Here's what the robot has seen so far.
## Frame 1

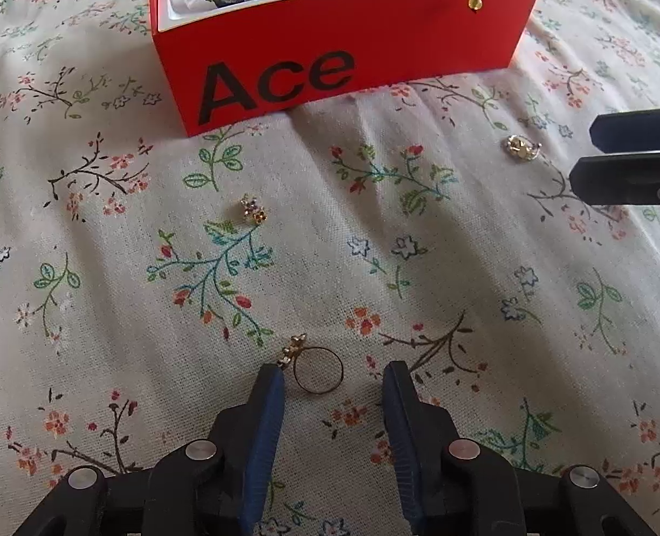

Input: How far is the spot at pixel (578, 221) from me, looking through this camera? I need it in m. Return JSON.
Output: {"value_m": 0.148}
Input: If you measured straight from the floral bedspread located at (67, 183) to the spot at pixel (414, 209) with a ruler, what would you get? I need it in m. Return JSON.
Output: {"value_m": 0.152}
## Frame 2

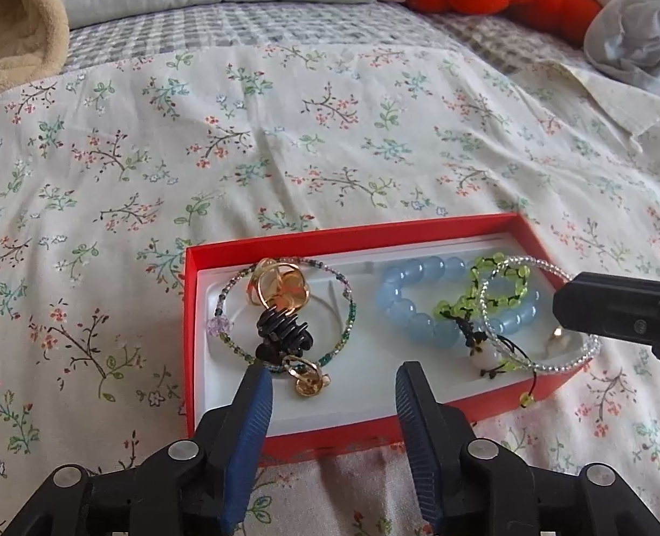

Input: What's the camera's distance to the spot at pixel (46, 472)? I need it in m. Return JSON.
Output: {"value_m": 0.145}
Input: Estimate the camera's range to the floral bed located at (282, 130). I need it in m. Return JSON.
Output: {"value_m": 0.352}
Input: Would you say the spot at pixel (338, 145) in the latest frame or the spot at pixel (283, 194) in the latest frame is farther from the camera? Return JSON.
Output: {"value": "spot at pixel (338, 145) in the latest frame"}
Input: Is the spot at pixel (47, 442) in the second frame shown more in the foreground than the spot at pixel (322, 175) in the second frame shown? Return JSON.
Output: {"value": true}
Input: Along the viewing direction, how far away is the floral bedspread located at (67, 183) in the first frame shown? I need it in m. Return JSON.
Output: {"value_m": 0.148}
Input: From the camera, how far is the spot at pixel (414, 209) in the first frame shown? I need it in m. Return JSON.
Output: {"value_m": 0.150}
